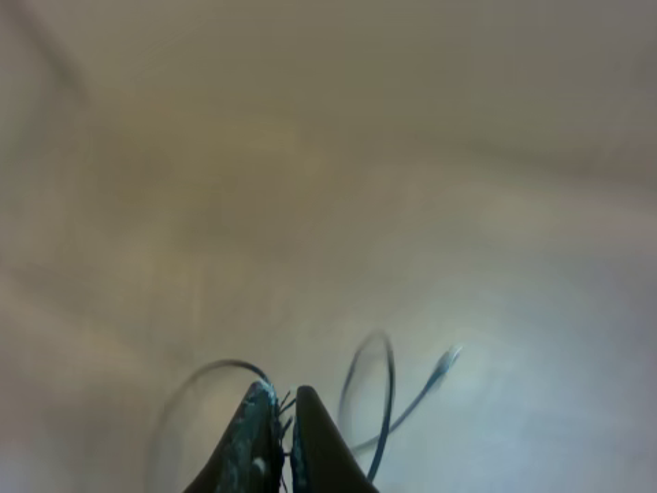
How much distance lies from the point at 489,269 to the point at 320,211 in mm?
209

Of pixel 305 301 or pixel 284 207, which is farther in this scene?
pixel 284 207

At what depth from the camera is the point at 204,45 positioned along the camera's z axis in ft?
1.93

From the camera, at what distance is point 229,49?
22.79 inches

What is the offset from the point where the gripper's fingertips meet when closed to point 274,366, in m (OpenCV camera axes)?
(-0.053, 0.100, 0.401)

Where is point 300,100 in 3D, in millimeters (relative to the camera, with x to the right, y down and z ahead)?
(-40, -204, 618)

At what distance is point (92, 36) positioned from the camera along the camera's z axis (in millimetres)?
663

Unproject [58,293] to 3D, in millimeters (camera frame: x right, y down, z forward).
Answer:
(-378, 66, 588)

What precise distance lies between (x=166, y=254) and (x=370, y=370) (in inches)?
12.17

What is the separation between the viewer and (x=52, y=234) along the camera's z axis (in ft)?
2.09

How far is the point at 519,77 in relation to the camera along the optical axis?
0.46 m

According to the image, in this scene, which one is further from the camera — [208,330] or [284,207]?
[284,207]

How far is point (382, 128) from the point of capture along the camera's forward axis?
60.4cm

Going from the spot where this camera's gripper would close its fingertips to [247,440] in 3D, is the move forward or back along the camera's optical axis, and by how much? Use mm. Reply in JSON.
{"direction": "back", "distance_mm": 27}

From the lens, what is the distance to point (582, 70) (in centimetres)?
42.9

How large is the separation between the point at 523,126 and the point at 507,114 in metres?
0.03

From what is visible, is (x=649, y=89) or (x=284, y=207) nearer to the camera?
(x=649, y=89)

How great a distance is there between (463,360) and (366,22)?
36.3cm

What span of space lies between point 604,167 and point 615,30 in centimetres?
18.1

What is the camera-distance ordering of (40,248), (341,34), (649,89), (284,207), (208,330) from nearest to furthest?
(649,89) < (341,34) < (208,330) < (284,207) < (40,248)

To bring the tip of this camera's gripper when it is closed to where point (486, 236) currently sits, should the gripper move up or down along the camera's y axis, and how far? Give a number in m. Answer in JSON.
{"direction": "up", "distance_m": 0.046}

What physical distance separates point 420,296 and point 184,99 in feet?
1.61

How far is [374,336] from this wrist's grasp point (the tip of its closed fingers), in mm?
405

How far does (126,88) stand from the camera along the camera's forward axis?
745 mm

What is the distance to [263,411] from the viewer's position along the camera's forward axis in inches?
3.07

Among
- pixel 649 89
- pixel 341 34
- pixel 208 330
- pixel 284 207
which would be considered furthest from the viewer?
pixel 284 207

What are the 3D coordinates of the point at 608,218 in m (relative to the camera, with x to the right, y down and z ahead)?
(0.300, -0.030, 0.501)
